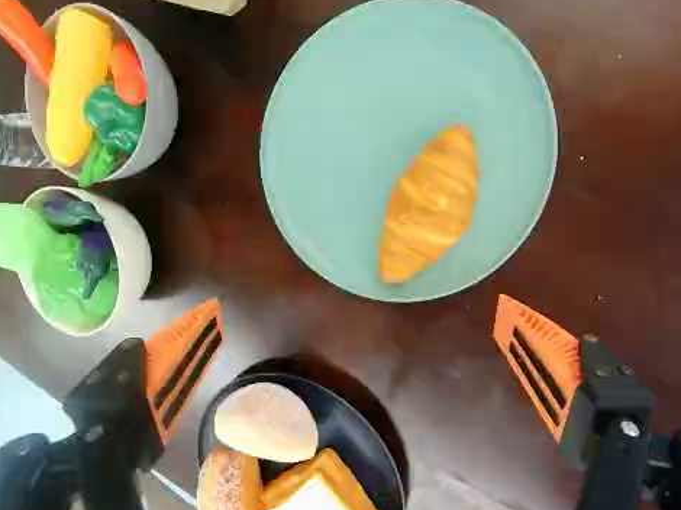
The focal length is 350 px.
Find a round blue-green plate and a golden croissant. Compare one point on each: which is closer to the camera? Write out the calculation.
Round blue-green plate: at (338, 116), depth: about 31.6 cm
Golden croissant: at (431, 205), depth: about 26.8 cm
Depths: 26.8 < 31.6
Answer: golden croissant
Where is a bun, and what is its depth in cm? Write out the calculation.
Pixel: (265, 422)
Edge pixels: (217, 406), (317, 436)
Size in pixels = sqrt((317 - 217)^2 + (436 - 406)^2) = 104 px
Physical size: about 10.7 cm
Distance from the camera = focal length * physical size / size in pixels = 350 * 10.7 / 104 = 36.0 cm
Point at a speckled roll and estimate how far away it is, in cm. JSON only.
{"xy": [231, 507], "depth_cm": 36.5}
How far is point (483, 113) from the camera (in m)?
0.281
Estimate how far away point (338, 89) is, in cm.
31.1
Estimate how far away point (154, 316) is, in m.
0.432
